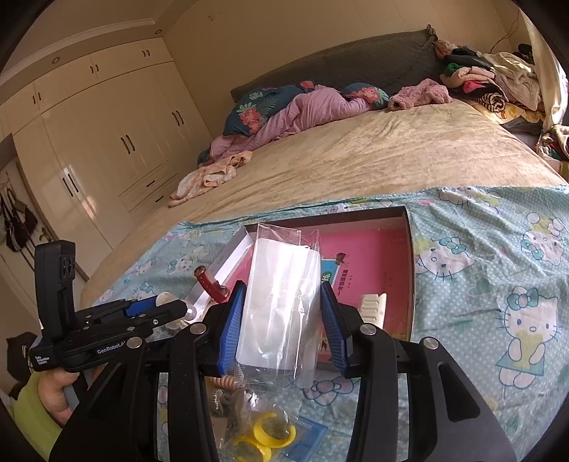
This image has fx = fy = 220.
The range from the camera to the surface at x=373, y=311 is 175 mm.
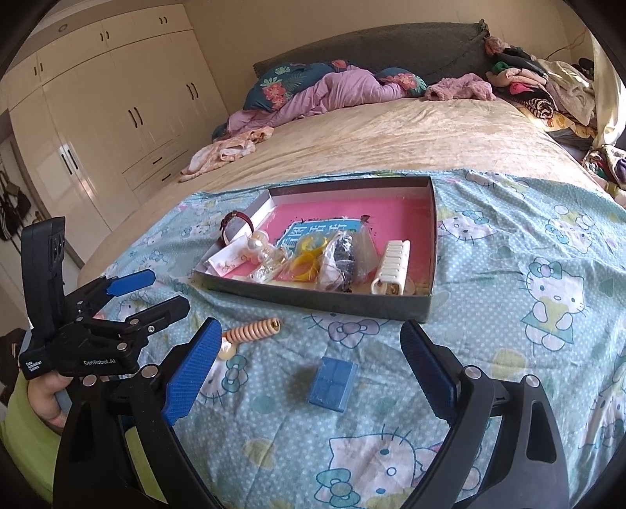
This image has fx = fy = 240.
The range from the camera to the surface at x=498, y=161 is 372 mm.
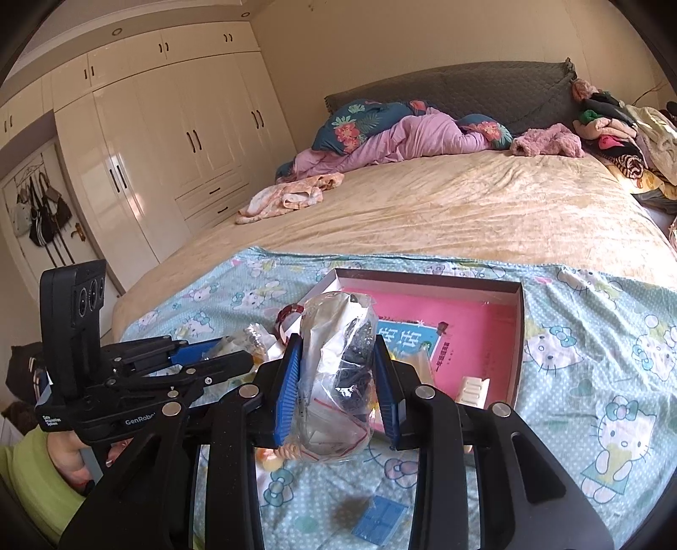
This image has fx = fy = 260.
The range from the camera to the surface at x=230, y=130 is 2111 mm.
